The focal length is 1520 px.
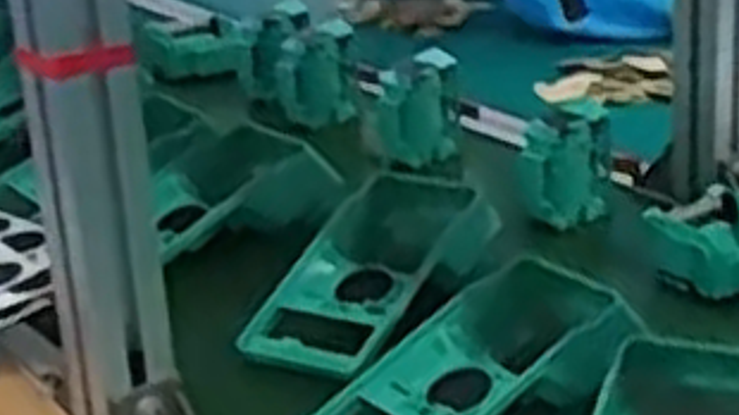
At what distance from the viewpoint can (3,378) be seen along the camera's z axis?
2.837 feet

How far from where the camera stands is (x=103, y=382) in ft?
2.52

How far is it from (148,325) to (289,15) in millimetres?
615

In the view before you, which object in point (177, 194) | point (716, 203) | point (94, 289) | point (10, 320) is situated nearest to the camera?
point (94, 289)

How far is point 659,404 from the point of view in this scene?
32.57 inches

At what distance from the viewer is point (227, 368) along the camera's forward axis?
901 millimetres

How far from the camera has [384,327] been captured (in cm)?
88.2

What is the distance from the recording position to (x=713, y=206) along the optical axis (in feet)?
3.19

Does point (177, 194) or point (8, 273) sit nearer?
point (8, 273)

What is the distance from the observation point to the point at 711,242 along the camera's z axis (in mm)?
915

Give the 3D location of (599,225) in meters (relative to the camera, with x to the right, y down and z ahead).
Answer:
(0.163, 0.013, 1.070)

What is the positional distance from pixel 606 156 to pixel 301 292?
0.26 metres

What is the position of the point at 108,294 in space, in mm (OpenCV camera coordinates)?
(-127, 42, 758)

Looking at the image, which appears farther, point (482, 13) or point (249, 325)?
point (482, 13)

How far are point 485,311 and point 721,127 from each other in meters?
0.27

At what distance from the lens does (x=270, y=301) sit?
0.91 meters

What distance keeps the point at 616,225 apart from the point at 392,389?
328 millimetres

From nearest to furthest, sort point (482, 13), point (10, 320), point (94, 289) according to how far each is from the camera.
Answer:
point (94, 289), point (10, 320), point (482, 13)

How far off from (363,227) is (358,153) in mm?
332

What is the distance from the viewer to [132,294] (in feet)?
2.47

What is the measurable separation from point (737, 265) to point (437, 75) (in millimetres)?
328

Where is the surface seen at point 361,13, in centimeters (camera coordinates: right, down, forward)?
(-0.8, -19.7, 154.3)
